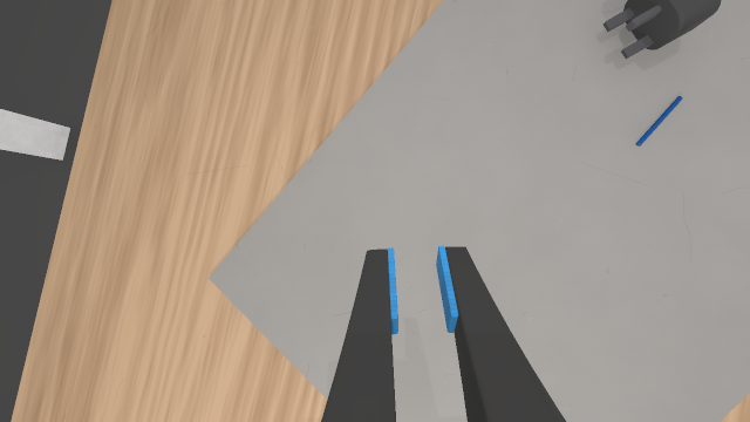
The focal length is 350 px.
<question>In the direction the gripper is pointing, how far off is the charger located at (660, 21)? (Unit: cm) Just the number.</question>
<answer>16.5</answer>
<question>How far does the TCP still need to travel forward to reach the level of the driver bit located at (659, 121)? (Unit: cm) Just the number.</question>
<answer>13.7</answer>
<question>Do I correct left or right to get aligned with the charger located at (660, 21)?</question>
<answer>right</answer>
<question>how far in front of the tool tip is the spot at (151, 38), along the approach
(Unit: cm) Just the number.</question>
<answer>25.1</answer>
<question>In the approach direction, what's the distance between the fingertips and the spot at (324, 14)? (Unit: cm) Just the number.</question>
<answer>23.8</answer>
